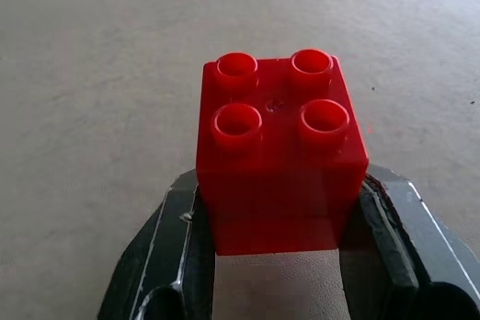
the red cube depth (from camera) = 6.9 centimeters
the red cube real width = 3.2 centimeters
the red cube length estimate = 4.6 centimeters
